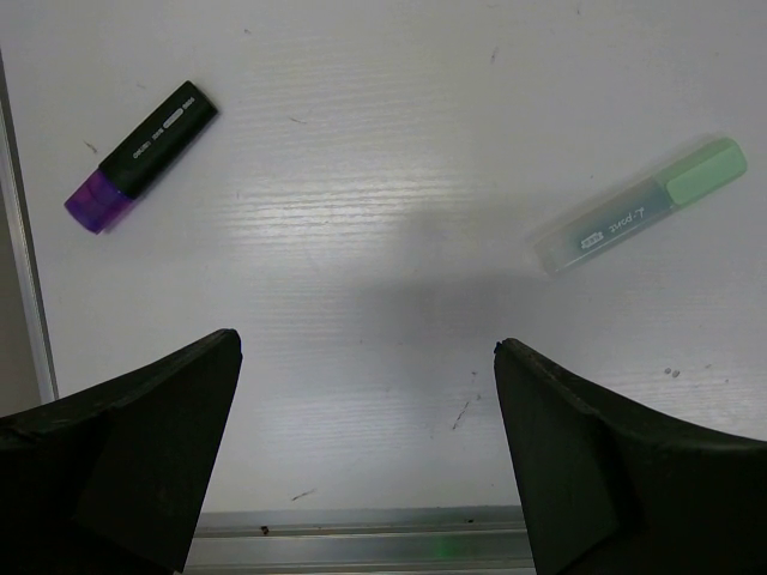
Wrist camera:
I need to line up with the purple marker. How far sideways?
=> 14.4 centimeters left
How far apart are the fingertips and the mint-green highlighter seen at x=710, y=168?
=> 22.3 centimeters
How far does the hand need to go straight ahead to be even with the purple marker?
=> 13.8 centimeters
